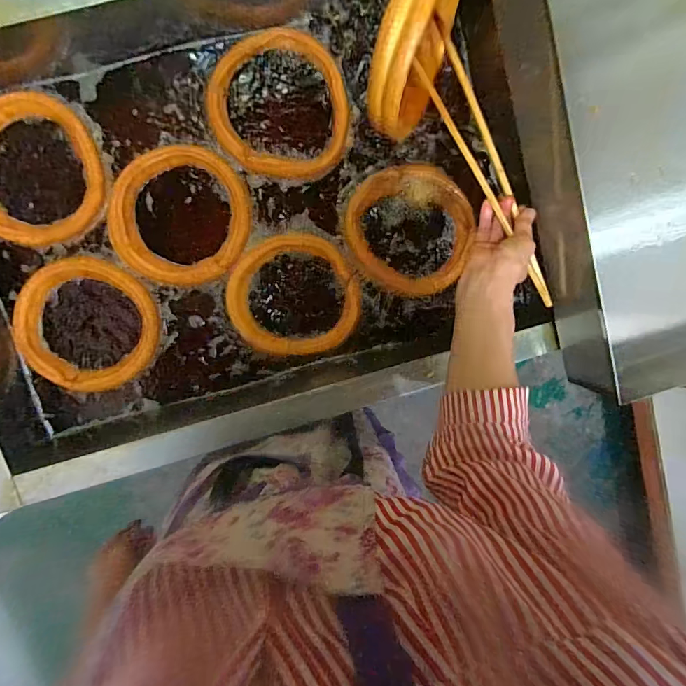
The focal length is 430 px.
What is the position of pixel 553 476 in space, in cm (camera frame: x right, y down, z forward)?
(18.7, 11.9, 38.1)

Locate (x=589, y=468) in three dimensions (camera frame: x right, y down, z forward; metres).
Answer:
(0.823, 0.420, 1.429)

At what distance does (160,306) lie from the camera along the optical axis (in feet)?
2.022

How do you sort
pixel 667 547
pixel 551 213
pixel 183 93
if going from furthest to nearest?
pixel 667 547 → pixel 183 93 → pixel 551 213

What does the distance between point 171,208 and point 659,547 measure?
5.141 ft

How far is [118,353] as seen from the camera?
0.624 m

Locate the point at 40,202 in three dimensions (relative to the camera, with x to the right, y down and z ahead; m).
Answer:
(-0.419, -0.194, 0.591)

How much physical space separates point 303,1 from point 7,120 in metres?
0.431

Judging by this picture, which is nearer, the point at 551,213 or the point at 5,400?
the point at 551,213

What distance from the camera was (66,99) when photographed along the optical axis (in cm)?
57.9

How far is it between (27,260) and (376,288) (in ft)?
1.612

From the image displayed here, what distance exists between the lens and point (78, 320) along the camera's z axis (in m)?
0.614

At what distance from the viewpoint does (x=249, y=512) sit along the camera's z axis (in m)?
0.304

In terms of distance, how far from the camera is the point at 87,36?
0.555 meters

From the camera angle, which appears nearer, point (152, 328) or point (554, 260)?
point (554, 260)

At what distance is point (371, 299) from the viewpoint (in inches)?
25.26

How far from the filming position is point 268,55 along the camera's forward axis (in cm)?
58.9

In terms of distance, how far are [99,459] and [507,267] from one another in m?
0.547

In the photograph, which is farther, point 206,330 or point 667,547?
point 667,547

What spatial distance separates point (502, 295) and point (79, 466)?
1.809 feet

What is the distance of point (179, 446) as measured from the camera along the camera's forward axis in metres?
0.578

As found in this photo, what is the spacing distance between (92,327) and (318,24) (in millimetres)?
530

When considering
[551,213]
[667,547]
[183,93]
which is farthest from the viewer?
[667,547]
